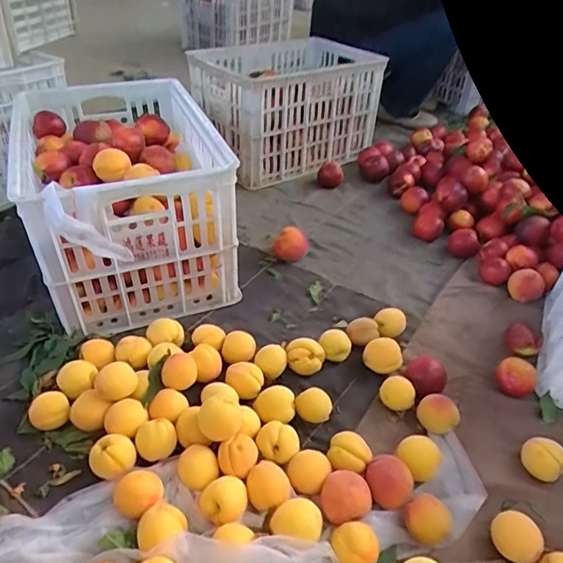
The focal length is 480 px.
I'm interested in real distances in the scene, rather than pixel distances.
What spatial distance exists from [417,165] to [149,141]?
737 millimetres

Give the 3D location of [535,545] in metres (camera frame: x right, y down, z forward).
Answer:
(0.314, 0.326, 0.590)

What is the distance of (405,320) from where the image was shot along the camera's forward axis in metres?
0.894

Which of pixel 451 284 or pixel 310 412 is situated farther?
pixel 451 284

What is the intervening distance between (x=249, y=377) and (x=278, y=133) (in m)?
0.708

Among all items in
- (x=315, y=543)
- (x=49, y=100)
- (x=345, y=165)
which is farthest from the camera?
(x=345, y=165)

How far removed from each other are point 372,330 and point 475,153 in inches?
25.61

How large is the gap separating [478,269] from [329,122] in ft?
1.887

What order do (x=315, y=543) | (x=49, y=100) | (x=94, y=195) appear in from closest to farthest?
(x=315, y=543), (x=94, y=195), (x=49, y=100)

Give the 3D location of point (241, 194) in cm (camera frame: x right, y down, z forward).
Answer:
(-10.6, -22.9, 125.9)

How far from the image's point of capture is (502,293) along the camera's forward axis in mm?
1013

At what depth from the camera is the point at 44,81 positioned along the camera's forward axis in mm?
1056

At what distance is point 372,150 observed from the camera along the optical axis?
1.362 meters

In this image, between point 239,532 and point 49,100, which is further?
point 49,100

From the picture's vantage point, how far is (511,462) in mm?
715

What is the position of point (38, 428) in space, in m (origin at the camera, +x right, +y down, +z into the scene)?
(-0.353, 0.213, 0.693)

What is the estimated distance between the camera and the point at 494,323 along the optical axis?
3.122 ft

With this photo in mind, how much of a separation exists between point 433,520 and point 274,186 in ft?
3.011

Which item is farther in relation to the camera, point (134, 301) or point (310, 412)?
point (134, 301)

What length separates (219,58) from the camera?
1.282m

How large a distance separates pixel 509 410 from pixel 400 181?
0.668 metres

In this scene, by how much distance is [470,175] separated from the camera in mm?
1149

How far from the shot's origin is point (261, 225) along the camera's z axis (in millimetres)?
1156
